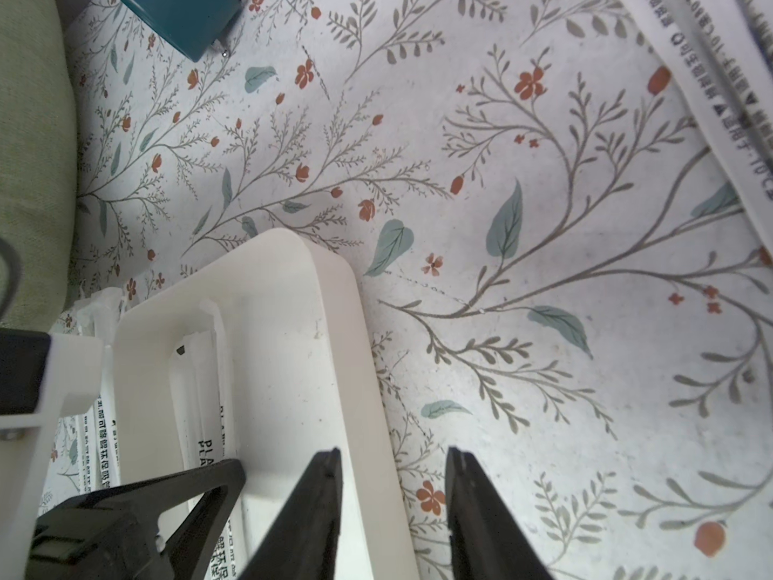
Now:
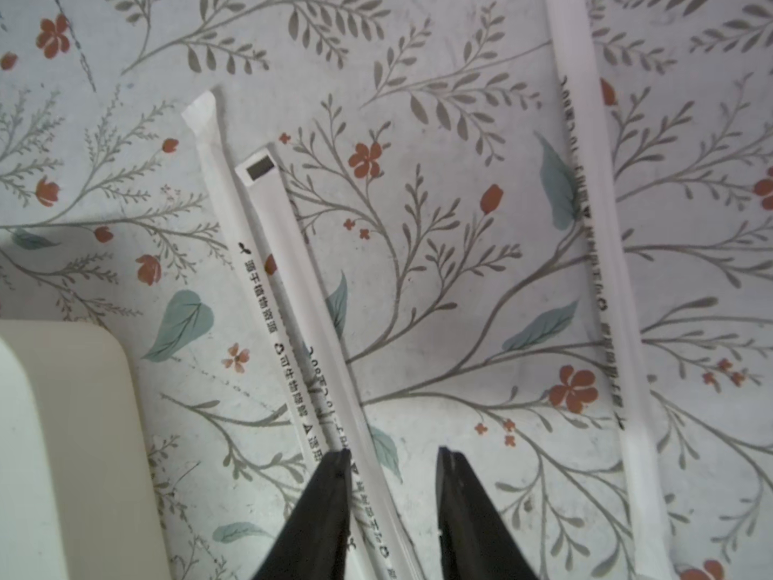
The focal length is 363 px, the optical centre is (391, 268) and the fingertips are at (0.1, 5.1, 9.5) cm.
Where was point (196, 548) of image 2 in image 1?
[408, 423]
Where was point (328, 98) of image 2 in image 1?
[493, 47]
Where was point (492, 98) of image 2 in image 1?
out of view
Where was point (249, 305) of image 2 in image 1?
[440, 222]
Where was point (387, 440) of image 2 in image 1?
[573, 320]
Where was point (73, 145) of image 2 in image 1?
[316, 138]
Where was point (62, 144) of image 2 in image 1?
[310, 139]
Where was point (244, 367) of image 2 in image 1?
[439, 271]
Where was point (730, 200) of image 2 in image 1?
out of view
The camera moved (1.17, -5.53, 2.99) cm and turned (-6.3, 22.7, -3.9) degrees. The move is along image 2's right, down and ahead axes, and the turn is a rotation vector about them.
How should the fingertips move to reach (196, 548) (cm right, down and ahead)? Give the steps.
Same point in image 1: (408, 423)
Lens distortion: small
Corrected for the turn = (408, 423) rotated by (6.3, -22.7, 3.9) degrees = (251, 382)
Disparity in y = 382 − 548 = -166 px
Pixels from centre = 382 − 268 = 114 px
Depth = (focal length × move down − pixels from centre × move ahead) ÷ disparity = (363 × (-5.53) − 114 × 2.99) ÷ (-166) = (-2007.39 − 340.86) ÷ (-166) = -2348.25 ÷ (-166) = 14.1 cm
Right of the camera ≈ -7.6 cm
Down from the camera ≈ 10.2 cm
Offset = (right, down, depth) − fingertips = (-7.6, 10.2, 14.1) − (0.1, 5.1, 9.5) = (-7.7, 5.1, 4.6) cm
Would closing now pinch that exact spot? no
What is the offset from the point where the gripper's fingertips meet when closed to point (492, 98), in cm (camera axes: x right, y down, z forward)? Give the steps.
Same point in image 1: out of view, so can't triangulate
Estimated depth ≈ 13.1 cm
Right of the camera ≈ 3.7 cm
Down from the camera ≈ -5.7 cm
Offset = (right, down, depth) − fingertips = (3.7, -5.7, 13.1) − (0.1, 5.1, 9.5) = (3.6, -10.8, 3.6) cm
Would closing now pinch that exact spot? no
